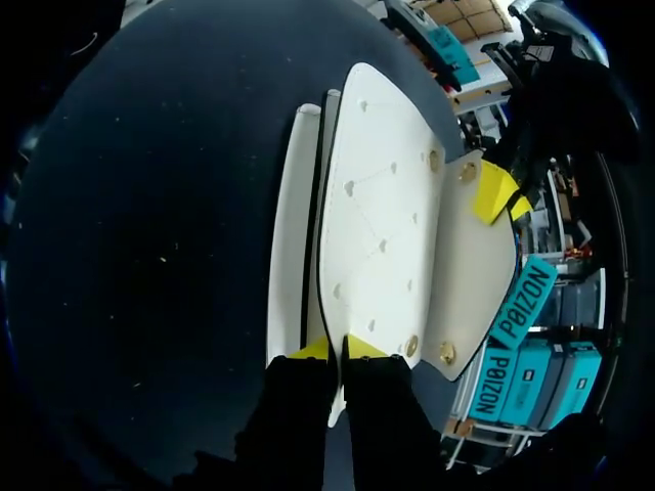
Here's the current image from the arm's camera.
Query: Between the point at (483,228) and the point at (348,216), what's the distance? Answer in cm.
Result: That's roughly 11.1 centimetres.
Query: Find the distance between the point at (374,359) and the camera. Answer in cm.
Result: Close to 8.3 centimetres.
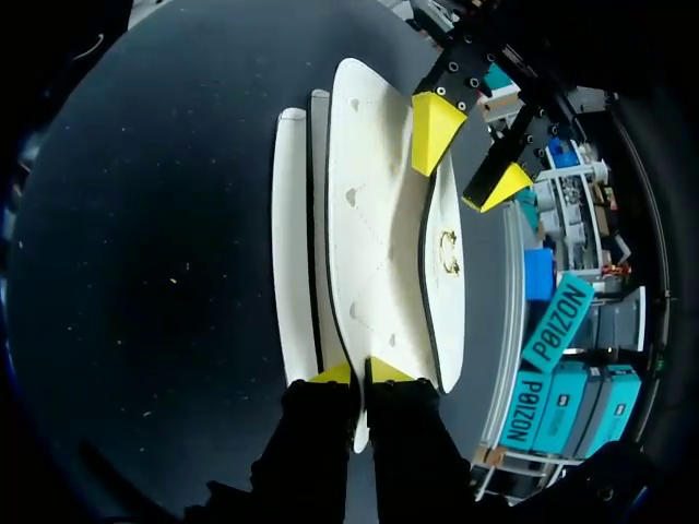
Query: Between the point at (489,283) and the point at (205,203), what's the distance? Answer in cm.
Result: That's roughly 40.3 centimetres.
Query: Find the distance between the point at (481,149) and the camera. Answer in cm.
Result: Close to 41.2 centimetres.
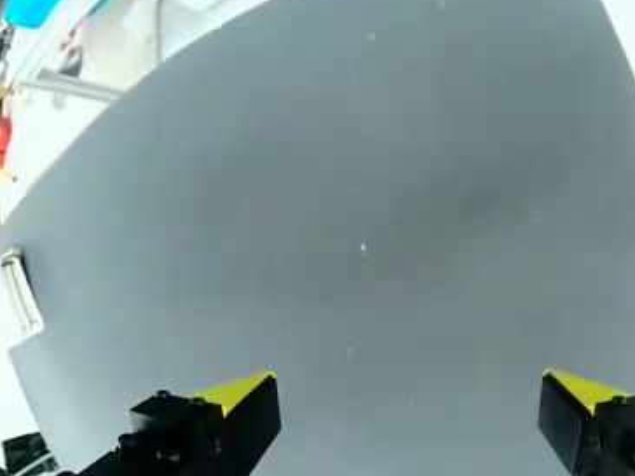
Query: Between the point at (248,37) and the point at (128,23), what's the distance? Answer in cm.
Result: That's roughly 146.8 centimetres.
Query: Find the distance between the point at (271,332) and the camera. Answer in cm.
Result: Close to 29.9 centimetres.
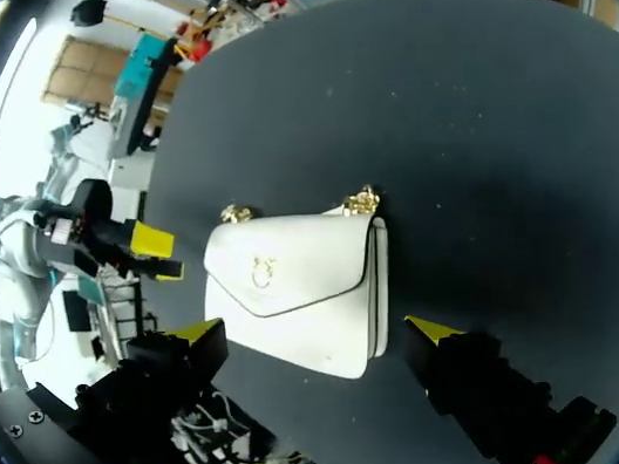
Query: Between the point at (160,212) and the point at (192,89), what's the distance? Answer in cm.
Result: That's roughly 31.8 centimetres.
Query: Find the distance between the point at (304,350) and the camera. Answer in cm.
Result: Close to 19.4 centimetres.
